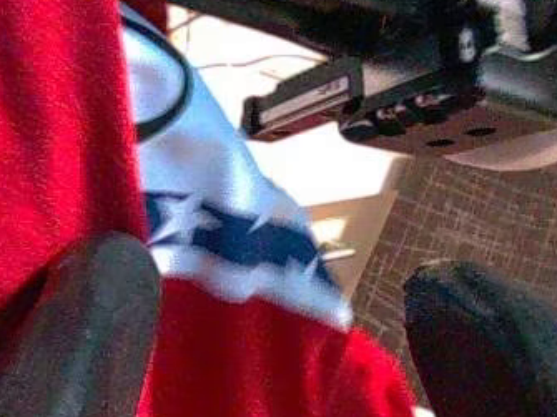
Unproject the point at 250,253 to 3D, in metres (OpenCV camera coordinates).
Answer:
(-0.006, 0.009, 0.129)

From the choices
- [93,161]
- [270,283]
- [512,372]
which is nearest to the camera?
[512,372]

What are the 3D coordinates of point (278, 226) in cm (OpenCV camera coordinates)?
(0.0, 0.4, 13.1)

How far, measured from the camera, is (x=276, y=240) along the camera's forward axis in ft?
0.43

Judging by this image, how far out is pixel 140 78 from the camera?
112 mm

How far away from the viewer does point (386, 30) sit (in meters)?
0.13

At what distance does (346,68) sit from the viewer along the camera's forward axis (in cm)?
13.5

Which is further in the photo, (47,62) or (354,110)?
(354,110)

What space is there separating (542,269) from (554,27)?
55.9 cm

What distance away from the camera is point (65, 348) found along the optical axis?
0.07 m

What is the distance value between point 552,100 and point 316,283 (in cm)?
5.7

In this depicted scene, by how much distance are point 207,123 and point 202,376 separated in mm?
47

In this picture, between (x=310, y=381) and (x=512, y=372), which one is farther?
(x=310, y=381)

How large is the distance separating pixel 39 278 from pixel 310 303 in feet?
0.20

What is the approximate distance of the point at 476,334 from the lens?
0.265ft

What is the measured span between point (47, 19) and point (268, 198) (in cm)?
5.5

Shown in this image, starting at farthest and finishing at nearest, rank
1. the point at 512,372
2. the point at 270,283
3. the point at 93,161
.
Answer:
the point at 270,283 > the point at 93,161 > the point at 512,372

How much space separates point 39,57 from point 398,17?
6.2cm

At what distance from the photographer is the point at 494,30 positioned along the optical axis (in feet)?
0.39

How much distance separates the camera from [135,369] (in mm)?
90

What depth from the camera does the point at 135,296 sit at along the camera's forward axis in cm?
8.9

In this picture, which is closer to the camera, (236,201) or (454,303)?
(454,303)

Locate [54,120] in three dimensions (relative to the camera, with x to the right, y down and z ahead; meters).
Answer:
(-0.031, -0.012, 0.091)
